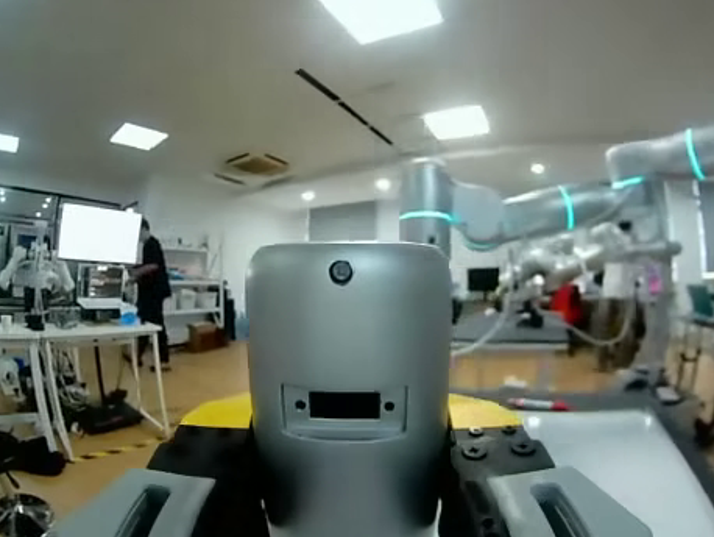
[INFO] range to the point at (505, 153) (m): 3.7
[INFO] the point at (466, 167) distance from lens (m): 4.2
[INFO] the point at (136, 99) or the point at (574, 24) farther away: point at (136, 99)
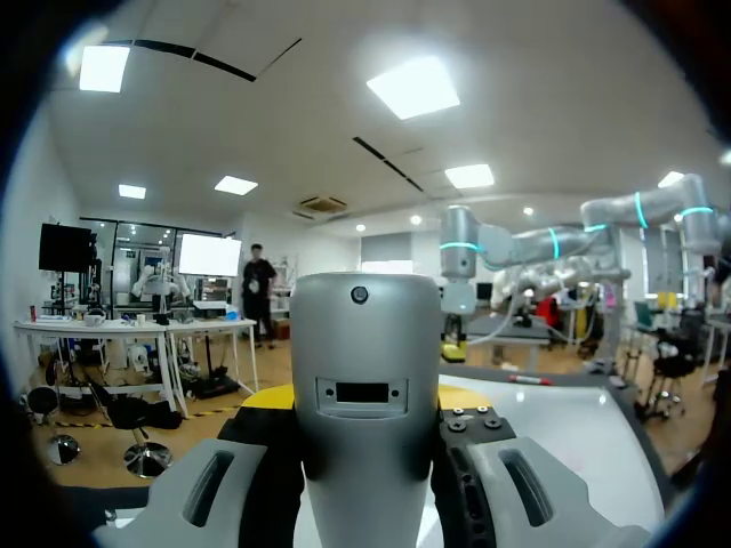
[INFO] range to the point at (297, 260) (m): 5.3
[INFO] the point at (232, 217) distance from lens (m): 4.6
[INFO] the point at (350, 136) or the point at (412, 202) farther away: point at (412, 202)
